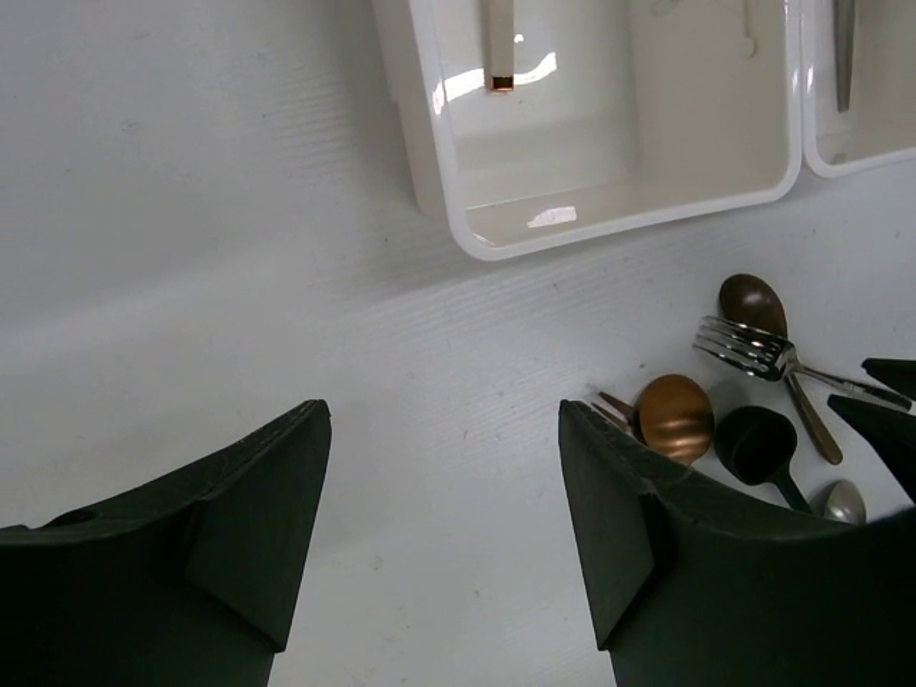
- What's the spacing between the jaw tips and the copper spoon @ column 749, row 301? In millimetres, please. Leave out the unit.
= 248
- Is the copper handle @ column 825, row 444 left or right of the gripper, and by how much? In millimetres, please. Leave out the unit. Positive means right.
= +249
- Figure out the distance from the fingertips to the silver fork. In millimetres, please. Leave out the unit.
= 255
